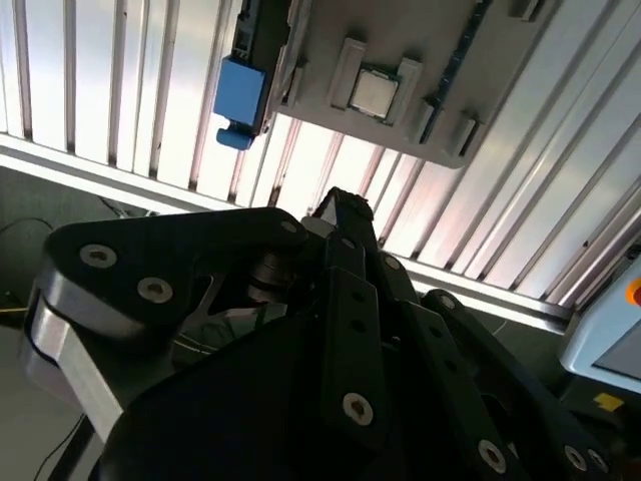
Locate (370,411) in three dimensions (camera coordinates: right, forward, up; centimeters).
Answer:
(0.9, 6.6, -2.9)

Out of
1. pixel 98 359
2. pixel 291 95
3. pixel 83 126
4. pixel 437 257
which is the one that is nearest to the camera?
pixel 98 359

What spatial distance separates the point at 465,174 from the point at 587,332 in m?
0.219

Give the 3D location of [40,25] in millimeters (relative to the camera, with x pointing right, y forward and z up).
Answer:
(-230, 325, 176)

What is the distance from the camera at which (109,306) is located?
0.066m

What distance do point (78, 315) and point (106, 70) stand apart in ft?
1.135

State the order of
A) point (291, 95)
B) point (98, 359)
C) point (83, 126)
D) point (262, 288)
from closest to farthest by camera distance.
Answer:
1. point (98, 359)
2. point (262, 288)
3. point (291, 95)
4. point (83, 126)

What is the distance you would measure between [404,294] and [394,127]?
0.836 ft

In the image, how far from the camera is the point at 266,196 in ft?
1.304

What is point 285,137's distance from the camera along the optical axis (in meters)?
0.364

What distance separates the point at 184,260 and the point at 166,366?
0.073 feet

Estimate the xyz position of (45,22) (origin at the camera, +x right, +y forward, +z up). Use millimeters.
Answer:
(-225, 323, 178)

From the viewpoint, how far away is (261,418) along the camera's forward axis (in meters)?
0.063

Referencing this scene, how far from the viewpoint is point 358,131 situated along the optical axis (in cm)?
34.9

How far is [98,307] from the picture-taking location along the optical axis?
0.067 meters

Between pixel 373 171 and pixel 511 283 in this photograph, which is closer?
pixel 373 171

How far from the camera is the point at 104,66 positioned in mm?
339

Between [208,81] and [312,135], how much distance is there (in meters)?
0.101

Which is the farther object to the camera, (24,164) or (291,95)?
(24,164)

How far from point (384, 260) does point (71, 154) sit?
0.374 metres

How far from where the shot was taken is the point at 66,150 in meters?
0.383

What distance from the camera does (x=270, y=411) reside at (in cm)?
6.5

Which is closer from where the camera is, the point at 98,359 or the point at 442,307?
the point at 98,359
